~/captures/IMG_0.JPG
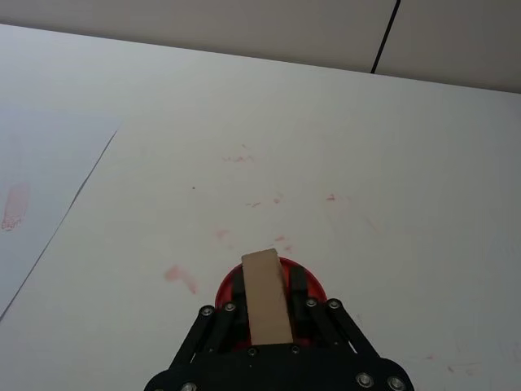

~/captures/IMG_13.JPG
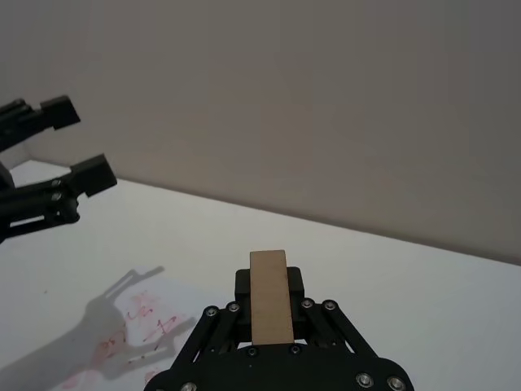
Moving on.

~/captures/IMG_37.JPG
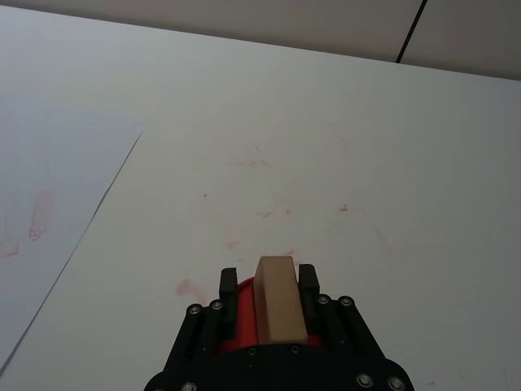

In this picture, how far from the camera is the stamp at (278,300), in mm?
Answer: around 145 mm
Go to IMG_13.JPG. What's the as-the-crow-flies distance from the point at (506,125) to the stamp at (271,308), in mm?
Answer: around 242 mm
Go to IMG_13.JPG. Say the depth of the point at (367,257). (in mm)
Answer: around 340 mm
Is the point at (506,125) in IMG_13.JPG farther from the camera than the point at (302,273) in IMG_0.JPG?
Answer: yes
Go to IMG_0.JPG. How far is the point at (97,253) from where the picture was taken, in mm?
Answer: around 208 mm
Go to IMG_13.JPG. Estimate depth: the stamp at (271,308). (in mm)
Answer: around 143 mm
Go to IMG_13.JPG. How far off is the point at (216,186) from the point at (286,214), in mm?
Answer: around 108 mm
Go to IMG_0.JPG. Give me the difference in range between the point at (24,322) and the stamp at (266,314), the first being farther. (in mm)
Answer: around 35 mm
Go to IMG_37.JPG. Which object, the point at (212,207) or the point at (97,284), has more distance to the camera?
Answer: the point at (212,207)
